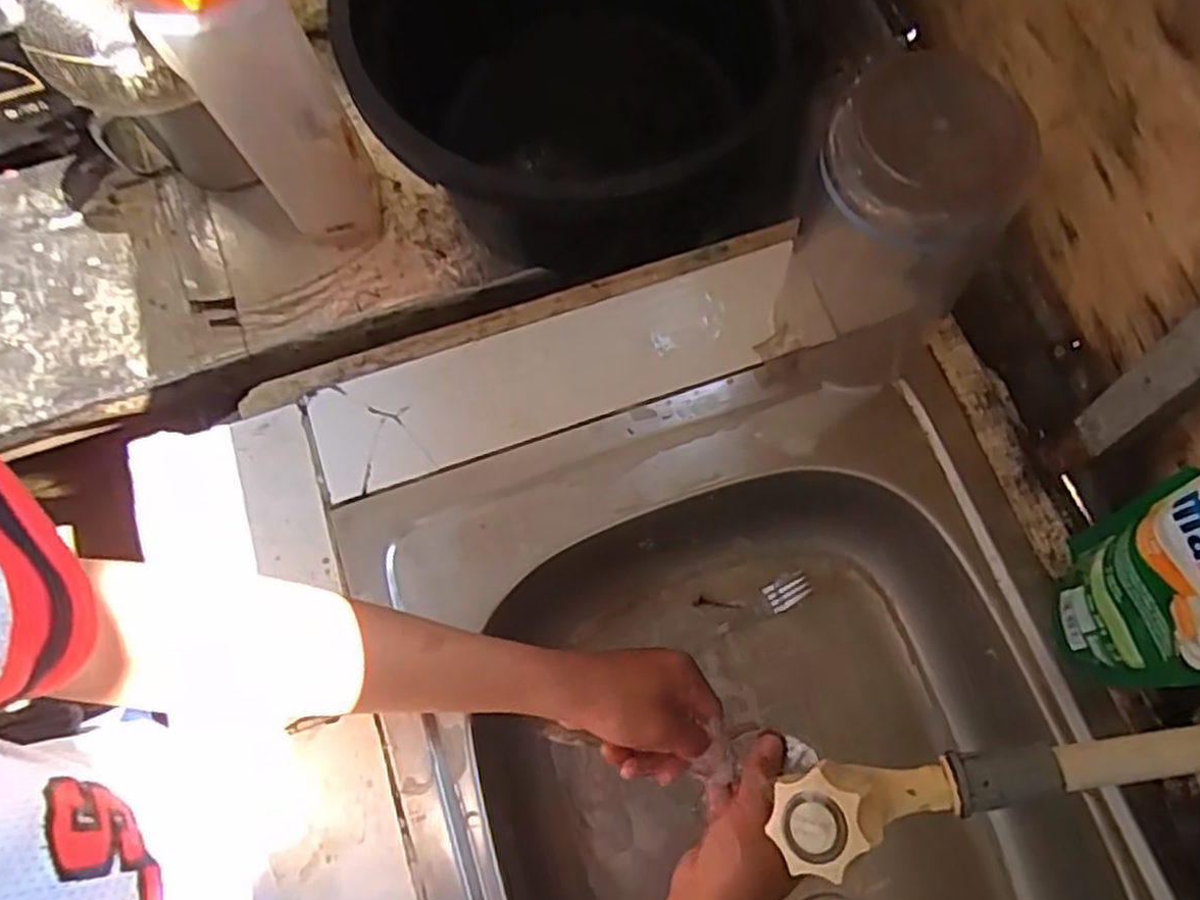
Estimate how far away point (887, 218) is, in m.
0.43
